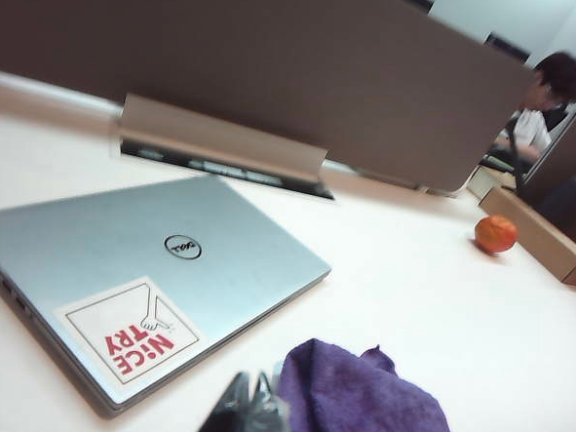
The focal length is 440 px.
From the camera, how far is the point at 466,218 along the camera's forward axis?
103.4 centimetres

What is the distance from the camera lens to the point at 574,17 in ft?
15.86

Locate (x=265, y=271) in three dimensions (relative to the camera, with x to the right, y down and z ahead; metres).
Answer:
(-0.026, 0.064, 0.507)

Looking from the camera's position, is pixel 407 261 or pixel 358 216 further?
pixel 358 216

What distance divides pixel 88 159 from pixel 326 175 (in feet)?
1.52

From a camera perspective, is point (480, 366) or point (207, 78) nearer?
point (480, 366)

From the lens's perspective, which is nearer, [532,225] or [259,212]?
[259,212]

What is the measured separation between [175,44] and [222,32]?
0.241 ft

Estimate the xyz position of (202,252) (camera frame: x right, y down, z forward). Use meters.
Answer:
(-0.094, 0.040, 0.487)

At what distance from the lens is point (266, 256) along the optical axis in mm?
533

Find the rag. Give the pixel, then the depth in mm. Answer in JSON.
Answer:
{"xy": [361, 397], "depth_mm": 399}

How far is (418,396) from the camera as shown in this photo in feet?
1.40

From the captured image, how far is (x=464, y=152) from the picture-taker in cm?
99.7

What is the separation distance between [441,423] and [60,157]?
0.53m

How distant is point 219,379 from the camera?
38.4 centimetres

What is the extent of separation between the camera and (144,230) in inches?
18.77

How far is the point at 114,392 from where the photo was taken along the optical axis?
315mm

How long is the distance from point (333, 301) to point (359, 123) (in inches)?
17.11
